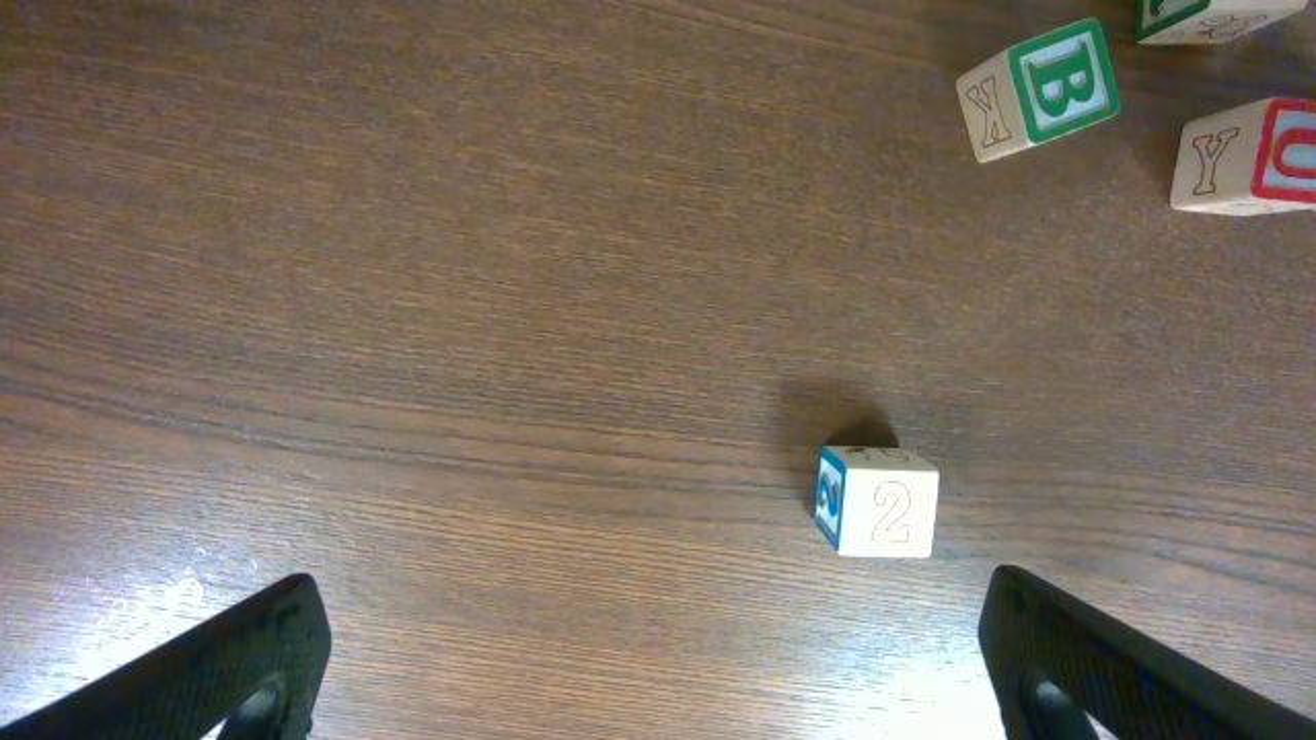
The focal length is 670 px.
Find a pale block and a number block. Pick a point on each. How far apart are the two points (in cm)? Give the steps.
Pale block: pixel (1245, 167), depth ≈ 20.7 cm
Number block: pixel (874, 504), depth ≈ 21.1 cm
Difference across the image ≈ 15.6 cm
Depth difference = 21.1 - 20.7 = 0.4 cm
Distance = √(difference across the image² + depth difference²) = √(15.6² + 0.4²) = 15.6 cm
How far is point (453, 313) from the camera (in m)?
0.23
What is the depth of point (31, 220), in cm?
21.7
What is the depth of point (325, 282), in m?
0.22
